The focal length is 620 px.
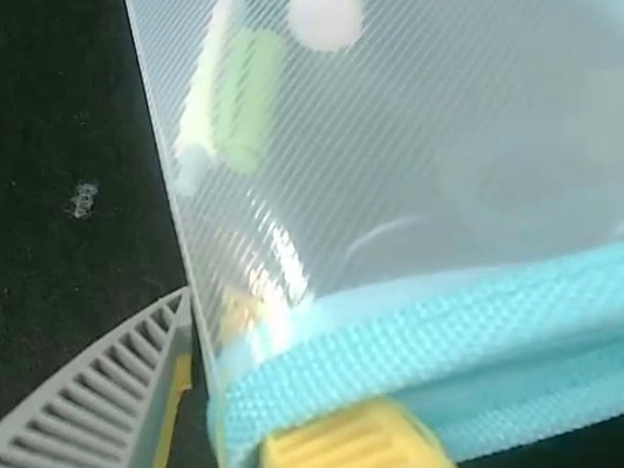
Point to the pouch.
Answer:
(430, 142)

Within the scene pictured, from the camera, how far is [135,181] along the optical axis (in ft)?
0.775

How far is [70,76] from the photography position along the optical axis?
230mm

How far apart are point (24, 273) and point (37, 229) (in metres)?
0.018

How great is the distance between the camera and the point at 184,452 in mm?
249

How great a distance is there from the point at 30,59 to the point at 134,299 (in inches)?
3.92

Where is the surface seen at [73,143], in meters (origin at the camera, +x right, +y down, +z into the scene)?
(-0.091, -0.035, 0.233)

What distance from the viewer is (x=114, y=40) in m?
0.230

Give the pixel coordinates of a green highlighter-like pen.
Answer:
(239,87)

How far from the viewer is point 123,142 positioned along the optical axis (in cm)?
23.4

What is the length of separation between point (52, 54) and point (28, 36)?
11mm

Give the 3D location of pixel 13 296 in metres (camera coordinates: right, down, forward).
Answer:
(-0.117, 0.025, 0.239)

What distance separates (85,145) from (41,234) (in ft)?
0.128

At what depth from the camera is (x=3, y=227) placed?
0.235m

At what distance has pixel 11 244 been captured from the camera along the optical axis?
0.775 ft

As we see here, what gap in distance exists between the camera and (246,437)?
99 mm
